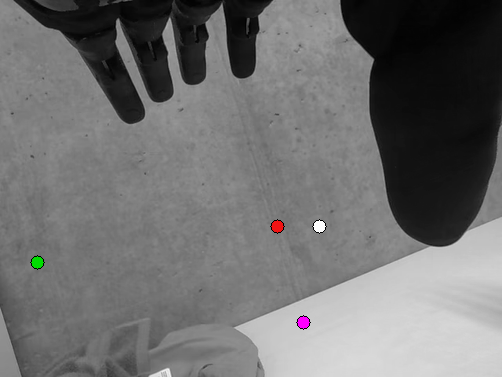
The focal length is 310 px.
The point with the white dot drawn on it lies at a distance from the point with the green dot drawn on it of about 0.60 meters.
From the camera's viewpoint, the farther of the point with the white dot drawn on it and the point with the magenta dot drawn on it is the point with the white dot drawn on it.
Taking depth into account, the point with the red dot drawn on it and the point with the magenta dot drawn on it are 0.21 meters apart.
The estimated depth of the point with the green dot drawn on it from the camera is 0.60 meters.
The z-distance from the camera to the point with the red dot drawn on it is 0.71 meters.
